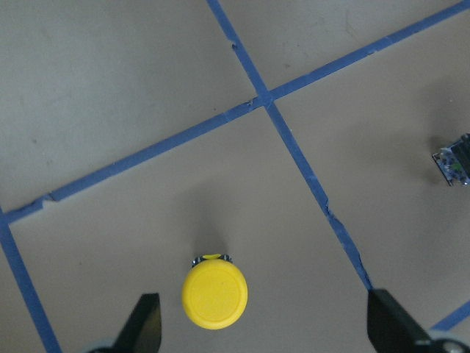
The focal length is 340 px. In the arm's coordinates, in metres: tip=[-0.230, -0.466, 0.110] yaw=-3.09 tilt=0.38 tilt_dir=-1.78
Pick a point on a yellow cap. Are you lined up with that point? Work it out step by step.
Yellow cap: pixel (214, 287)
Where the gripper would land: (249, 293)
Gap right in the image ~ -0.020 m
Gap up in the image ~ 0.004 m
Image right, in the arm's axes = (cos(yaw), sin(yaw)) = (cos(-3.09), sin(-3.09)) = (-0.999, -0.052)
Image up, in the arm's axes = (-sin(yaw), cos(yaw)) = (0.052, -0.999)
Move = gap right * image right + gap up * image up = -0.020 * (-0.999, -0.052) + 0.004 * (0.052, -0.999) = (0.020, -0.003) m
New position = tip + move = (-0.230, -0.466) + (0.020, -0.003) = (-0.210, -0.469) m
Distance to move = sqrt(0.020**2 + (-0.003)**2) = 0.02022 m
Lined up (within 0.02 m)? 0.02022 >= 0.02, so no
